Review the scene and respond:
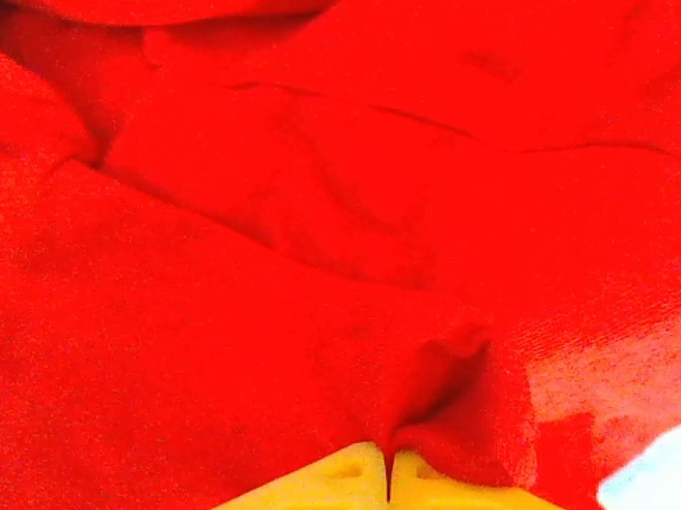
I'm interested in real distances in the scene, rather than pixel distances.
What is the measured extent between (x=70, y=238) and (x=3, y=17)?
0.08 m

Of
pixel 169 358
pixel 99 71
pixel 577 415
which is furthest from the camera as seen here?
pixel 99 71

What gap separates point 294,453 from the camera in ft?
0.40

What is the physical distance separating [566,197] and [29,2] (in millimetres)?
155

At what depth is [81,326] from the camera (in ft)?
0.47

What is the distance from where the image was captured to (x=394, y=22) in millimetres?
136

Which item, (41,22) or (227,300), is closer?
(227,300)

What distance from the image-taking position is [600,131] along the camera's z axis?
12.6 centimetres

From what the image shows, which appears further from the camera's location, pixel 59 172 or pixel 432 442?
pixel 59 172

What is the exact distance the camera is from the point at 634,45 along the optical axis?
127mm

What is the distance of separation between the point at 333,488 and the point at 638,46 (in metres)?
0.12

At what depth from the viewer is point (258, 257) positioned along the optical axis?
137 mm

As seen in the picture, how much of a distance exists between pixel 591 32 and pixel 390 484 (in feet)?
0.38

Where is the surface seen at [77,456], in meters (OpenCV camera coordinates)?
(-0.065, 0.050, 0.137)

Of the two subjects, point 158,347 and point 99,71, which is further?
point 99,71

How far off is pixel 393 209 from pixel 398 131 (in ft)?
0.07

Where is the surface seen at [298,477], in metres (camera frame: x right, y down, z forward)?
(-0.006, 0.031, 0.077)

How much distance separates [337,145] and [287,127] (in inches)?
0.59

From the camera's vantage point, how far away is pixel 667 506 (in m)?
0.12

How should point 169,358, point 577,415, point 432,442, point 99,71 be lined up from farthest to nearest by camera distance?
1. point 99,71
2. point 169,358
3. point 577,415
4. point 432,442

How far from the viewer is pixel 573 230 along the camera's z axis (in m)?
0.12

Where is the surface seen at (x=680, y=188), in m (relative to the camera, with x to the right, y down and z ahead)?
(0.076, -0.015, 0.116)

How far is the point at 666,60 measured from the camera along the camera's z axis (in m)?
0.12
